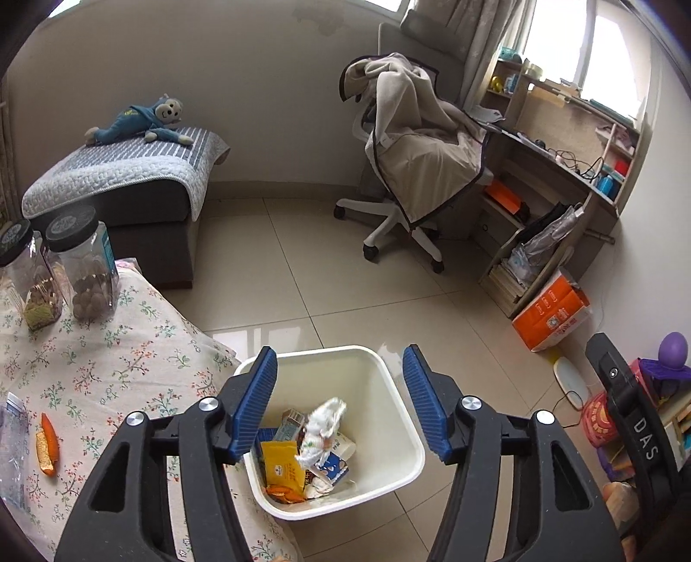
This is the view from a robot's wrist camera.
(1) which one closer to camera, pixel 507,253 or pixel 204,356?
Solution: pixel 204,356
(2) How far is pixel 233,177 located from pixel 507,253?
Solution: 131.2 cm
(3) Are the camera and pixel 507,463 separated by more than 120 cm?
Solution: no
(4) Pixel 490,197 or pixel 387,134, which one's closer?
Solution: pixel 387,134
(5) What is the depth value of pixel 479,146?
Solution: 84.1 cm
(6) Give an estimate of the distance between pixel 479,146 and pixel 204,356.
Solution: 110.5 cm
